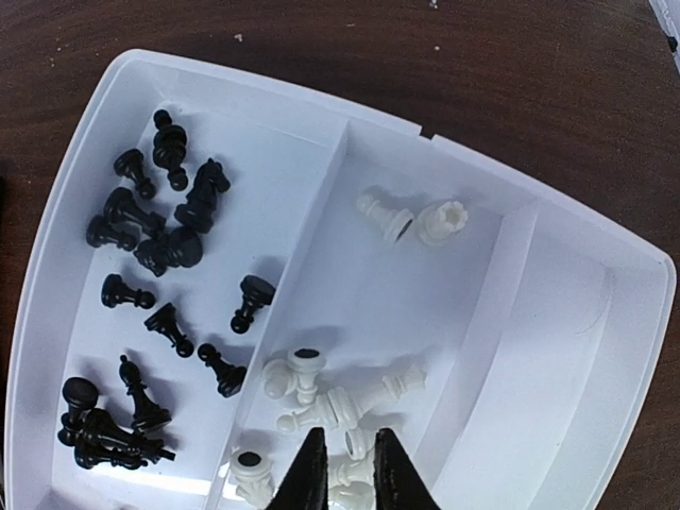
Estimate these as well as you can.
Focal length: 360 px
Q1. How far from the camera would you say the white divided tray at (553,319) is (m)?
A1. 0.154m

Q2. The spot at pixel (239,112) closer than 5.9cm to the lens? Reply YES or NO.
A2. NO

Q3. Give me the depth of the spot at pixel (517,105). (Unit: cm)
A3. 16.6cm

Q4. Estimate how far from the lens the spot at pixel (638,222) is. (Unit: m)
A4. 0.163m

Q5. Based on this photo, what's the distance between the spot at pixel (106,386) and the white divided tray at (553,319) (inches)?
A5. 8.7in

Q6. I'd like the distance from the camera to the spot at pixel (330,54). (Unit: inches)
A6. 6.5in

